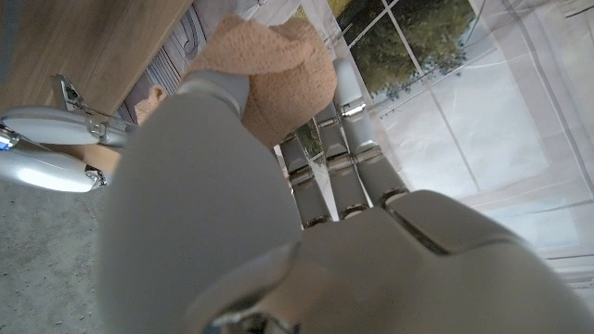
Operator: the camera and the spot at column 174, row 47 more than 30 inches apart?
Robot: Nope.
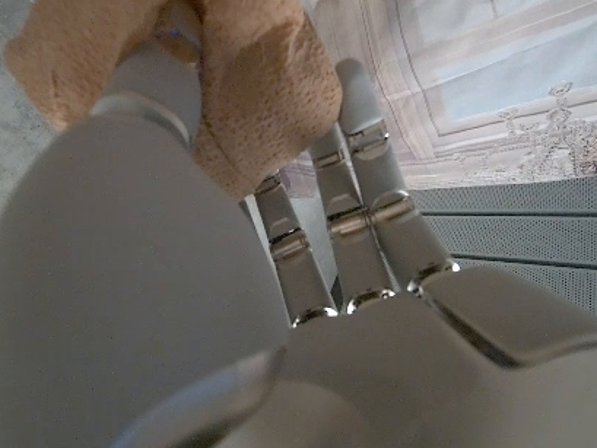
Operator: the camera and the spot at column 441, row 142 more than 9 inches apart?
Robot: Yep.
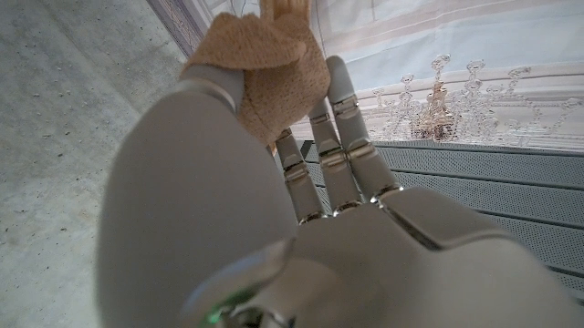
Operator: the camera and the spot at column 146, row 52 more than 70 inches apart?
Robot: Nope.
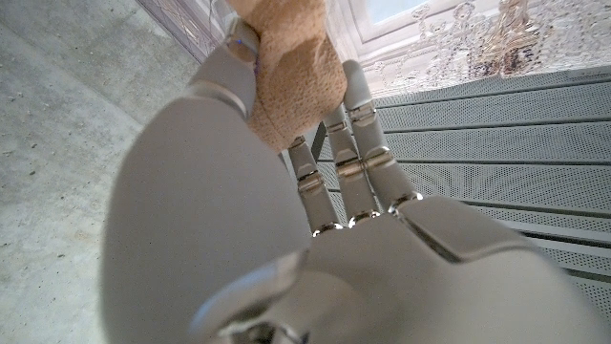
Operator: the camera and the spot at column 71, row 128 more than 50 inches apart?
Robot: Nope.
